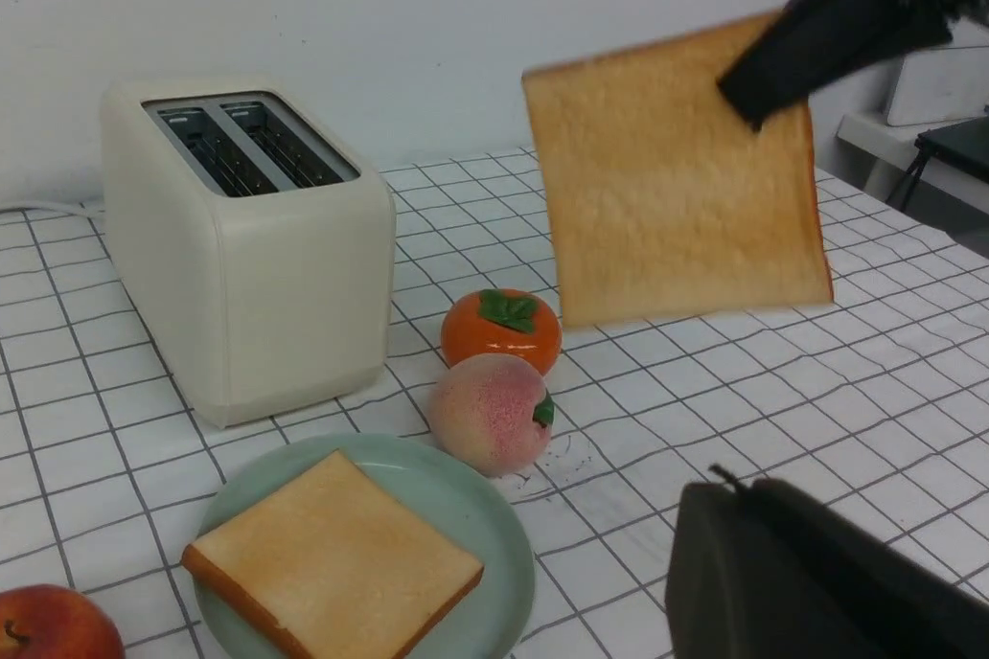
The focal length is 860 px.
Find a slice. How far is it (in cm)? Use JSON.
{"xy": [681, 193], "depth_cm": 36.8}
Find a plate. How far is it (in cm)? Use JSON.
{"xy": [438, 488], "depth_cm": 51.8}
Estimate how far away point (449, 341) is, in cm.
59.1
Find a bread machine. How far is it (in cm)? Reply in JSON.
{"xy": [246, 205], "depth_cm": 45.7}
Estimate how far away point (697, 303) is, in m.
0.381
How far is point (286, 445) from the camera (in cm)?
51.7
